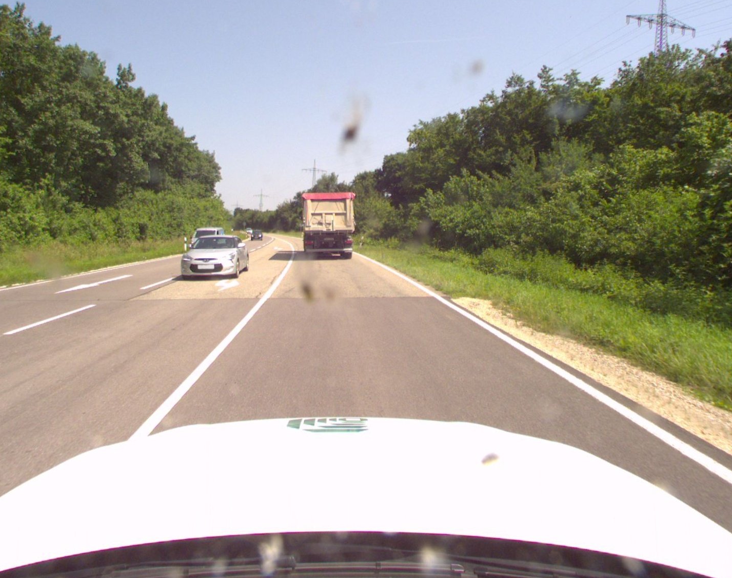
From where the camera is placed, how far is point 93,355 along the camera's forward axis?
6060 mm

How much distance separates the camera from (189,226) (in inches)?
2043

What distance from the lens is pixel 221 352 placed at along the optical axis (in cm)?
640

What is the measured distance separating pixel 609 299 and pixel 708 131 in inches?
391

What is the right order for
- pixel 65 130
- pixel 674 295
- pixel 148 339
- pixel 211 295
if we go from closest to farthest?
pixel 148 339, pixel 674 295, pixel 211 295, pixel 65 130

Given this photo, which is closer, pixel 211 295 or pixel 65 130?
pixel 211 295

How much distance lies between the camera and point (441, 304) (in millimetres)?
10297

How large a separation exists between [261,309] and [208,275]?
795cm

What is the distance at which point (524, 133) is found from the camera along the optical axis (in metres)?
34.4

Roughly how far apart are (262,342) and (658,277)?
31.7ft

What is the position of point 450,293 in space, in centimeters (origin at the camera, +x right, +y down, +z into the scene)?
(188, 7, 1189)

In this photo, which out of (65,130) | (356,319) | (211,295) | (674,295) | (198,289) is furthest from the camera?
(65,130)

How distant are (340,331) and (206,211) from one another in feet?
208

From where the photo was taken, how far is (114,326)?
794 cm

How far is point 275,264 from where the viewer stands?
21.7m

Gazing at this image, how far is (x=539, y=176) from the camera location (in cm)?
2399

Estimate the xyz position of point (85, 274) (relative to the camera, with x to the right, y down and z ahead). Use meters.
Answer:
(-10.36, -0.50, 17.44)

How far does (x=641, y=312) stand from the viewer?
8.42 m

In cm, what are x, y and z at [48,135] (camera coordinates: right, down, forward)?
(-2406, -1137, 3448)

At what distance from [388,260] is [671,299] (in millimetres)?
14267

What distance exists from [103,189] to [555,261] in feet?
155

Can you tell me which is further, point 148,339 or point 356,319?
point 356,319
